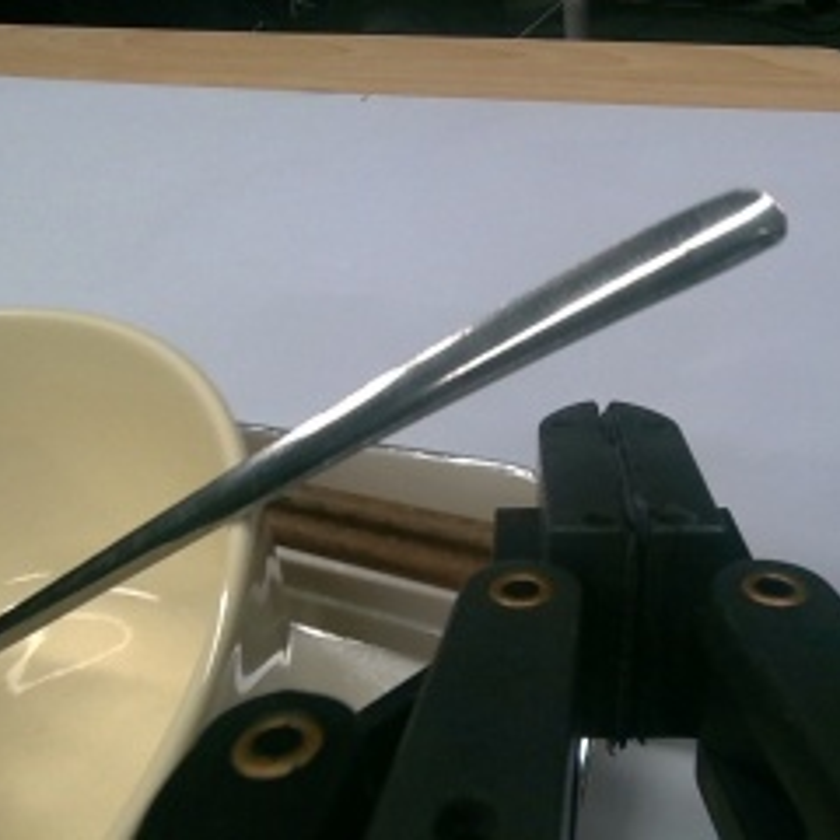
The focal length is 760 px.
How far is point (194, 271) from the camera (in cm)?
24.4
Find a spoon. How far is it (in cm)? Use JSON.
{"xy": [726, 229], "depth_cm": 8.2}
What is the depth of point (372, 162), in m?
0.277
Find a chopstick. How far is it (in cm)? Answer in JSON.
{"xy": [418, 544], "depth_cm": 15.5}
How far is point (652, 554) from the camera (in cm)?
7.6
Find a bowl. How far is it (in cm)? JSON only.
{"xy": [12, 428], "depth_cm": 13.7}
